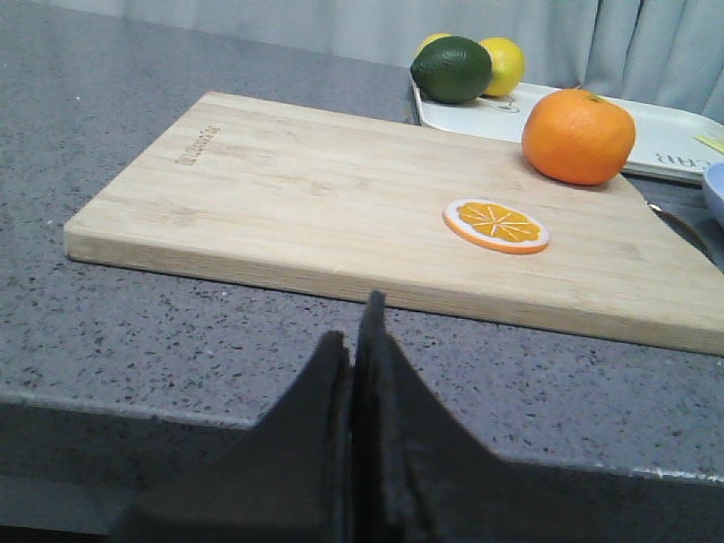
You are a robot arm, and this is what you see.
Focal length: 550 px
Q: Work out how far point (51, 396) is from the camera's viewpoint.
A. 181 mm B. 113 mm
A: A
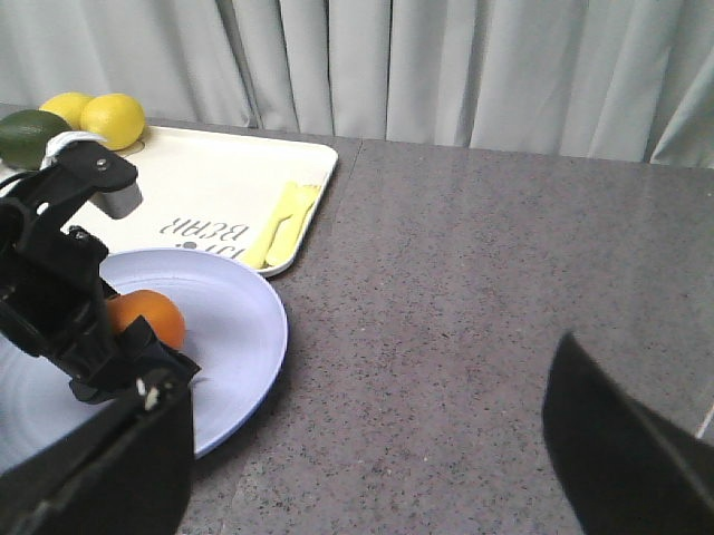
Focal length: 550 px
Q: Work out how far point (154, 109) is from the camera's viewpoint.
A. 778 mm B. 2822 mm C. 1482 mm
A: A
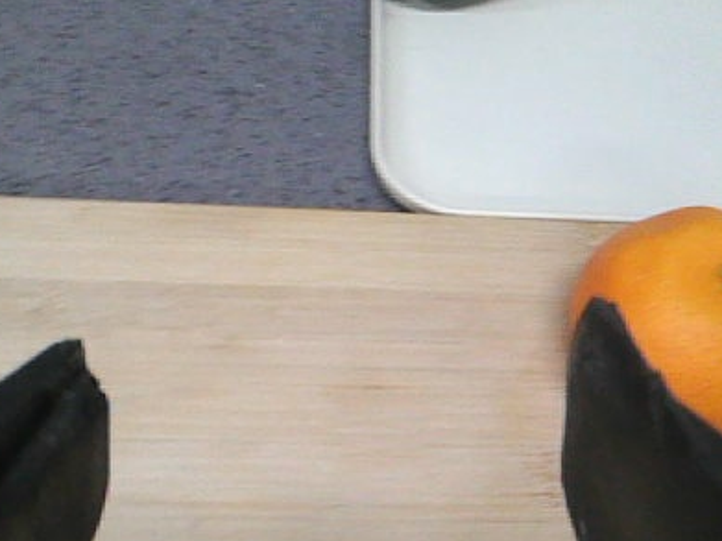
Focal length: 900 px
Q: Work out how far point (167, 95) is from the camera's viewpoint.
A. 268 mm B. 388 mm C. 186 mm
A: B
